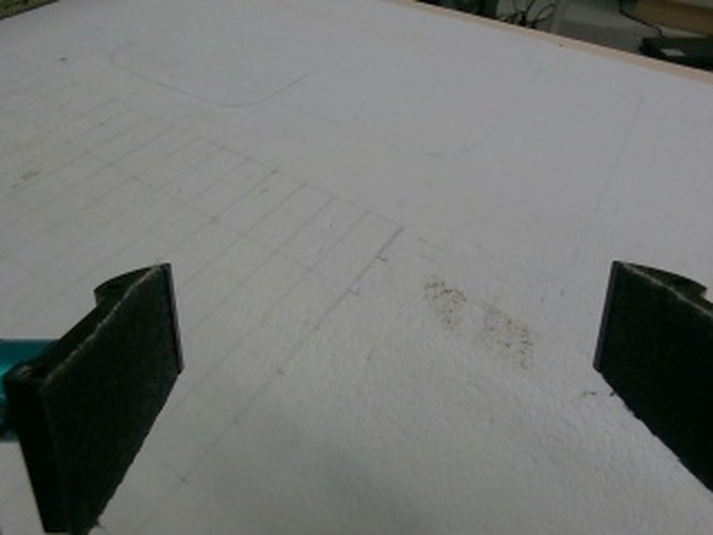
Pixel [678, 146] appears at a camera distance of 11.6in.
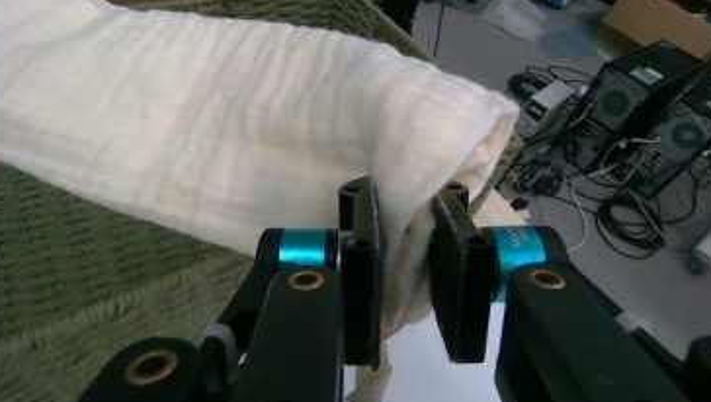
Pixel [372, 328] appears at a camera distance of 3.0in.
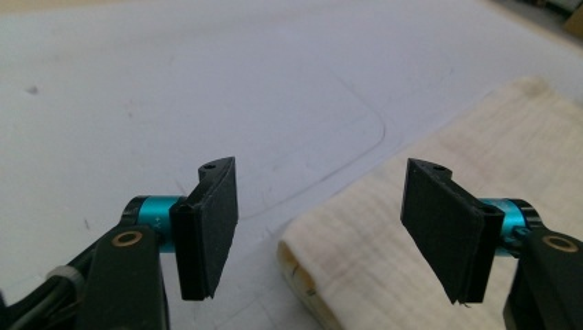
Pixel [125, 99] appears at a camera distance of 7.2in.
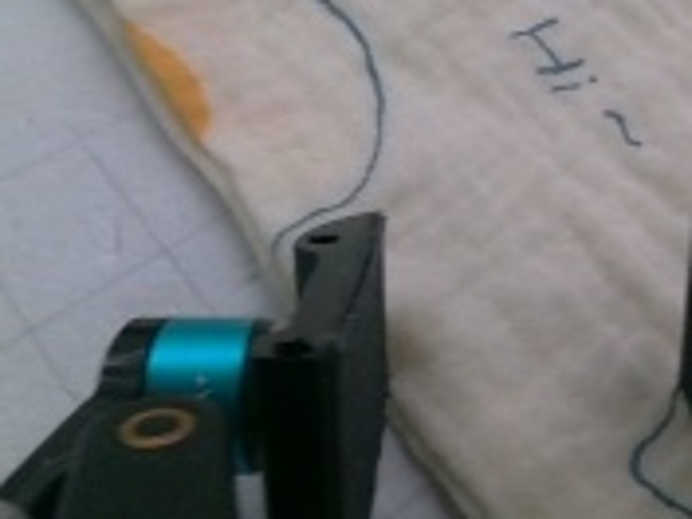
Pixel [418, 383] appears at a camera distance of 4.5in.
